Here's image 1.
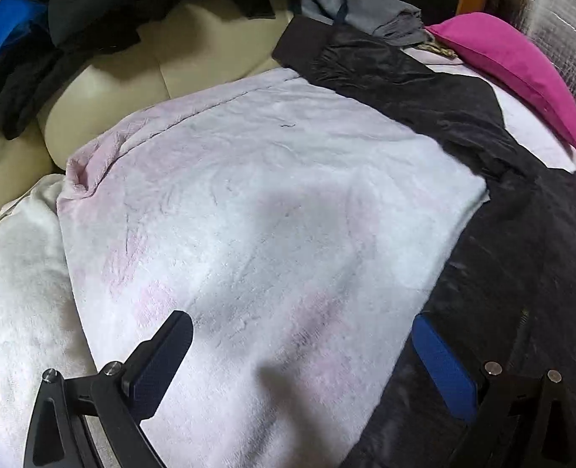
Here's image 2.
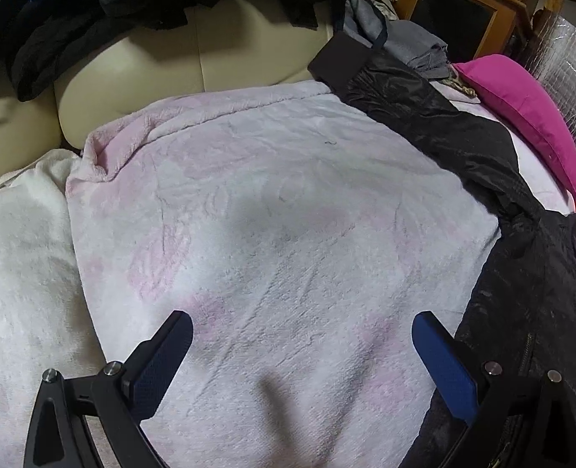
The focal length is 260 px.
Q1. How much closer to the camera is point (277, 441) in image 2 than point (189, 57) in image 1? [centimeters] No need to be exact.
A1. 18

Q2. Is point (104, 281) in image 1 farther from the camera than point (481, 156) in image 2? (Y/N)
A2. N.

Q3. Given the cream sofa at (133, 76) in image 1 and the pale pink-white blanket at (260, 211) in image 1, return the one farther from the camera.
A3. cream sofa

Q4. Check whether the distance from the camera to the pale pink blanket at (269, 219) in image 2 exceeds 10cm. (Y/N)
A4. Y.

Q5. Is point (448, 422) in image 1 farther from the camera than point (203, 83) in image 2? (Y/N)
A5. N.

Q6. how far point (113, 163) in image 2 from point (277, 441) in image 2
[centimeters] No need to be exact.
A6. 29

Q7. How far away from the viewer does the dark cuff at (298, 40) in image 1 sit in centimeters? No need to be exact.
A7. 33

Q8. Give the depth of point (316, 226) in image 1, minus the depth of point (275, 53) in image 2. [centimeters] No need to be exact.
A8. -15

